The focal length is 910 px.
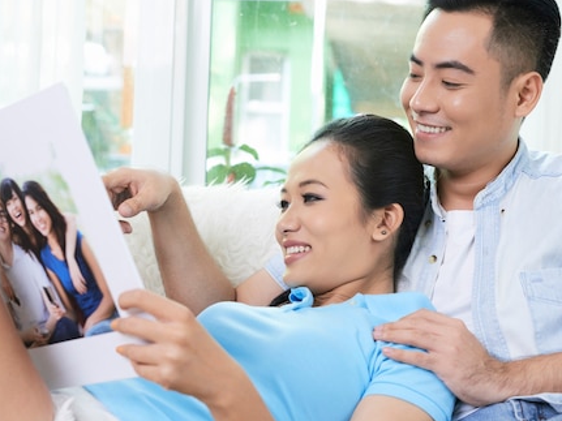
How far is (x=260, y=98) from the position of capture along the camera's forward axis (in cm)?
362

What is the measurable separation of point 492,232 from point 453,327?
31 centimetres

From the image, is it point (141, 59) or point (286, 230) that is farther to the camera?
point (141, 59)

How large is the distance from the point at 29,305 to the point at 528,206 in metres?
0.97

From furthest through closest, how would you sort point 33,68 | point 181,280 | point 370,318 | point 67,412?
point 33,68 > point 181,280 > point 370,318 > point 67,412

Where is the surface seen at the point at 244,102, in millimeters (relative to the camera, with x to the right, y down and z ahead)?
(-144, -428, 3622)

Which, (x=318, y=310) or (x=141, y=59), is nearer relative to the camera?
(x=318, y=310)

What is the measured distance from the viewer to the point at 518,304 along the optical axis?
64.0 inches

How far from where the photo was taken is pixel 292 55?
357cm

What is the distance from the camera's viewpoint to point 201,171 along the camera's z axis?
11.6ft

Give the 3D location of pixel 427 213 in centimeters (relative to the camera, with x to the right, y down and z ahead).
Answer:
(29, 1, 183)

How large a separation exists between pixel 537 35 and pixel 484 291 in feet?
1.84

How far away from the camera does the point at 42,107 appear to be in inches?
41.6

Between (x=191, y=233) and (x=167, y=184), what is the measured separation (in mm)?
134

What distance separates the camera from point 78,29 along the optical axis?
3219 millimetres

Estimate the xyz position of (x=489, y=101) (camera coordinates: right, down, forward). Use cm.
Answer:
(41, -21, 176)

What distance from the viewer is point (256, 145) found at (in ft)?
11.9

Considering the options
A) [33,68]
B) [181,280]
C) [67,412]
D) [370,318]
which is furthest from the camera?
[33,68]

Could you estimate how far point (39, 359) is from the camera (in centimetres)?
118

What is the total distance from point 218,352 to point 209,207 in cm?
102

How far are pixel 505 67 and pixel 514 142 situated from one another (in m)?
0.15

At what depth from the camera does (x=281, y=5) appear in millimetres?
3576

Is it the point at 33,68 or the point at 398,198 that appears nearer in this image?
the point at 398,198
